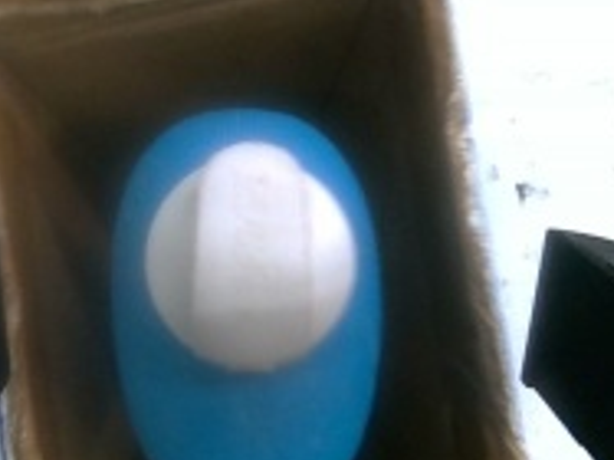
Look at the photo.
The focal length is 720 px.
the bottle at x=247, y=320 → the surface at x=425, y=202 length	63 millimetres
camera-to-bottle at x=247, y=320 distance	111 millimetres
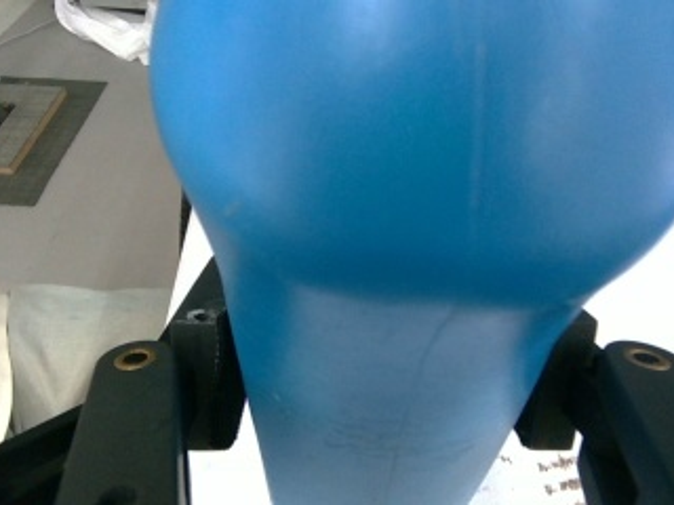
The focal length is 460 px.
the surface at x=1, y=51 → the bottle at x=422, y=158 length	2125 millimetres
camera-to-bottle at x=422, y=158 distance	38 millimetres
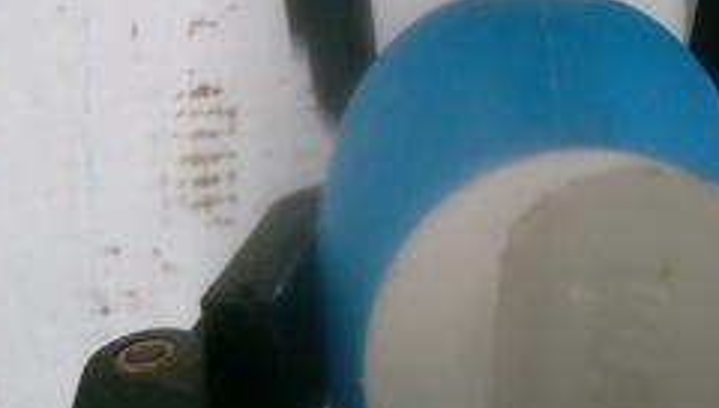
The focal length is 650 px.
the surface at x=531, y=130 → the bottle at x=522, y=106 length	4 millimetres
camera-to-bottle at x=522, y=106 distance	71 millimetres
